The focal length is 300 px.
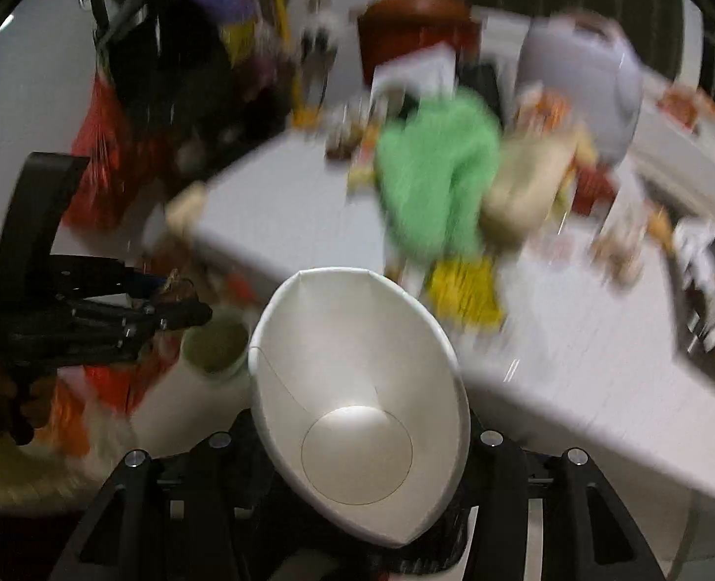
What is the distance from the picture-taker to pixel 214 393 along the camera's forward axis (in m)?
0.962

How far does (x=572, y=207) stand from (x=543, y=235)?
55 millimetres

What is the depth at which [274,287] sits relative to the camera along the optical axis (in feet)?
0.814

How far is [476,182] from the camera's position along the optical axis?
193 mm

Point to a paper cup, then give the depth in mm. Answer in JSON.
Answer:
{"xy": [355, 400], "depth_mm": 128}

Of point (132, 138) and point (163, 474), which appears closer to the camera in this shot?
point (163, 474)

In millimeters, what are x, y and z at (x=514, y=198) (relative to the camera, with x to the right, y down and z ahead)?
(105, -63, 177)

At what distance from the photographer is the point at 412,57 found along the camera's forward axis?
0.345m

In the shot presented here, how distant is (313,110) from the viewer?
39.1 centimetres

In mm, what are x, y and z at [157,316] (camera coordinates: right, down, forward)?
(-121, 14, 155)

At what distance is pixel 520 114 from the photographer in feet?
0.723

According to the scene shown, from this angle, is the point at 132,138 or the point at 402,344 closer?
the point at 402,344

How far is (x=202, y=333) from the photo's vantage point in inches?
41.83

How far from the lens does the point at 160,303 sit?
167mm

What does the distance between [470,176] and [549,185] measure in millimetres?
58

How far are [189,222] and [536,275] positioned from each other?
1.082 feet

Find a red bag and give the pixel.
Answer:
[101,159]

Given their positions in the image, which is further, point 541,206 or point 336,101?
point 336,101

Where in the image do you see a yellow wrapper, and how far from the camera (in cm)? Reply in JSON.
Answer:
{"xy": [463, 287], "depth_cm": 19.4}

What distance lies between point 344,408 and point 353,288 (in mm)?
58
